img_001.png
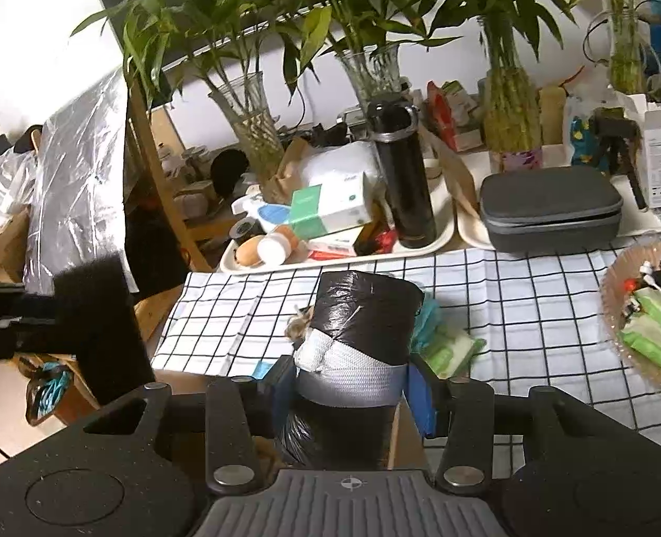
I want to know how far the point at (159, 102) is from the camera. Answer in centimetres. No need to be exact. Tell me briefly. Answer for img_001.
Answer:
Approximately 87 cm.
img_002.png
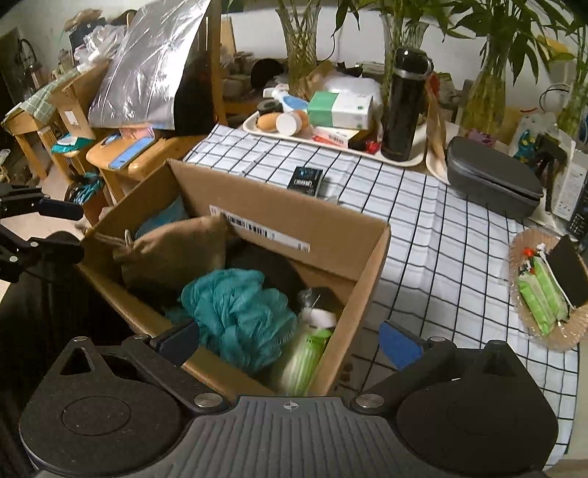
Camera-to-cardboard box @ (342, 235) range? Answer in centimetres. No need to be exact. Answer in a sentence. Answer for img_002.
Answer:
Its depth is about 24 cm.
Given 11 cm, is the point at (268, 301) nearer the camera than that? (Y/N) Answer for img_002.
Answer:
N
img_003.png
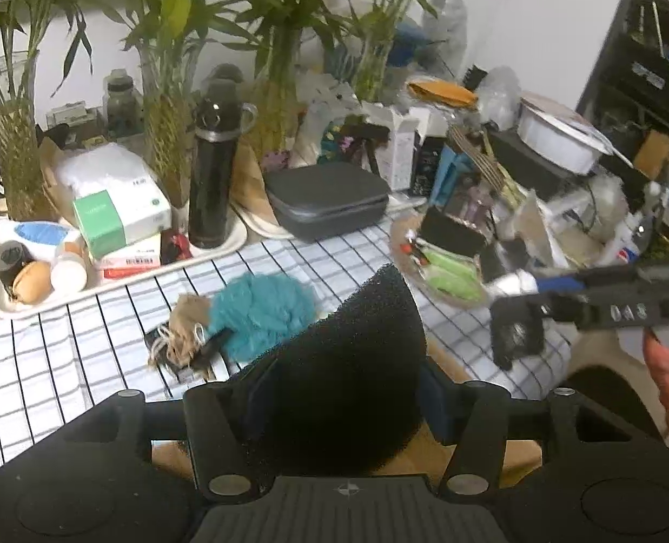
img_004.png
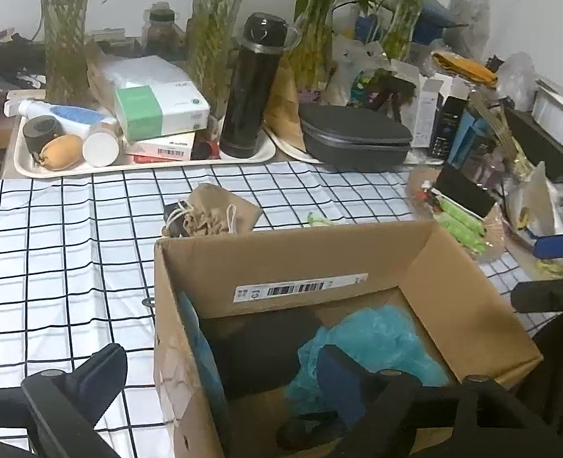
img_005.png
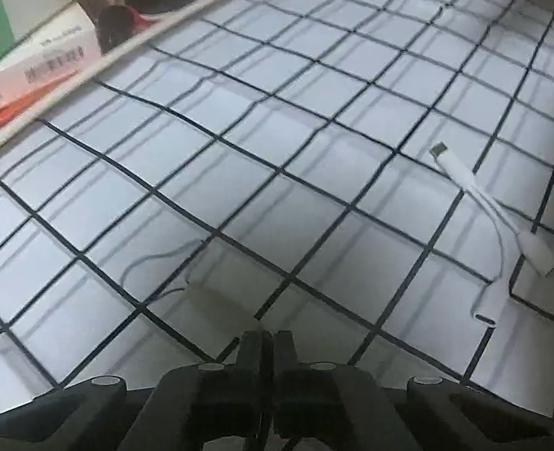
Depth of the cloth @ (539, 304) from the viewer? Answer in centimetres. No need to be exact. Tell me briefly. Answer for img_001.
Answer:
Approximately 45 cm.
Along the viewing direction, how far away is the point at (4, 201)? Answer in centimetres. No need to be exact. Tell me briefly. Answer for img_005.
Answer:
22 cm or so.
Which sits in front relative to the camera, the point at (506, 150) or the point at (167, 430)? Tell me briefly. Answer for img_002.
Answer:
Closer: the point at (167, 430)
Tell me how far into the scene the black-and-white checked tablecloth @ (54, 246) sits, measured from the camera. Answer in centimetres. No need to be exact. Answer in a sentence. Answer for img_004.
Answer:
The camera is 43 cm from the black-and-white checked tablecloth @ (54, 246).
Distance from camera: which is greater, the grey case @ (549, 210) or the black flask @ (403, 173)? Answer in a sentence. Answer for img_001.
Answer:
The black flask is farther.
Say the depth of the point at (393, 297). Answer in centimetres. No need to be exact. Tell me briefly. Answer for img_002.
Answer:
Depth: 35 cm.
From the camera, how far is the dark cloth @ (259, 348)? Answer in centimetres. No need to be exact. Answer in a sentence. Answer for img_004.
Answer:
The depth is 32 cm.
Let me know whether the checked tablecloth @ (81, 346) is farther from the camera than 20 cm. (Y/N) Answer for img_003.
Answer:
Y
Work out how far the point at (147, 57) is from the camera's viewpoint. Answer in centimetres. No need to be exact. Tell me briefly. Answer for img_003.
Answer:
50 cm from the camera.
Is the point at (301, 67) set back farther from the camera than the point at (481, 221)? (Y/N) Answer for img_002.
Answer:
Y
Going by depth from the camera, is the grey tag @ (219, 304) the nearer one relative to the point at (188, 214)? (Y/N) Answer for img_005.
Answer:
Y
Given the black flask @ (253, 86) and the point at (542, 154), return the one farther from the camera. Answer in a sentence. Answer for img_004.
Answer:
The point at (542, 154) is the farther one.
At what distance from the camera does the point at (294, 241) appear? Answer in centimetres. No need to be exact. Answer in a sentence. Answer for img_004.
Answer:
It's 30 cm away.
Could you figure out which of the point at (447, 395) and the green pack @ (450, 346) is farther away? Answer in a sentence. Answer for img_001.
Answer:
I'd go with the green pack @ (450, 346).
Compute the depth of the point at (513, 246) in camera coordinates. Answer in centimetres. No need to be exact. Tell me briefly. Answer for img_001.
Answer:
Estimated at 50 cm.
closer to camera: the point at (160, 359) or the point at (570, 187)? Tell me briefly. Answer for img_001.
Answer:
Looks like the point at (570, 187).
